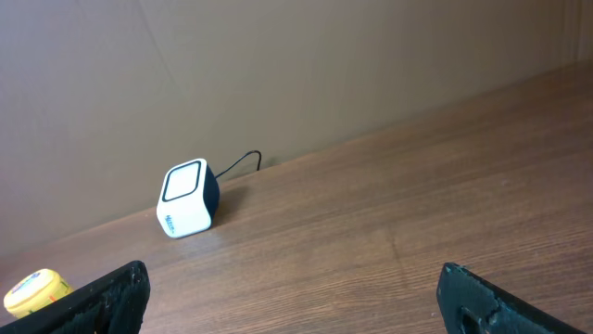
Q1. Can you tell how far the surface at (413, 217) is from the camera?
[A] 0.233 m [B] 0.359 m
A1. B

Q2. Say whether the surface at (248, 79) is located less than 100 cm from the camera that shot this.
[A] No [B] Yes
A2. B

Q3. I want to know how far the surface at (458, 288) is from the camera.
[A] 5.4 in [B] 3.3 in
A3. B

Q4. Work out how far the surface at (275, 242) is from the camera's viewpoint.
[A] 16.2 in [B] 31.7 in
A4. A

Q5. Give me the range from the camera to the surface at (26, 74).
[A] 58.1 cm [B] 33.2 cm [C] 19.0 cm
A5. A

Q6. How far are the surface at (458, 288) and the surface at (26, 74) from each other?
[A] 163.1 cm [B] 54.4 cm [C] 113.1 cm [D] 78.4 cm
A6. D

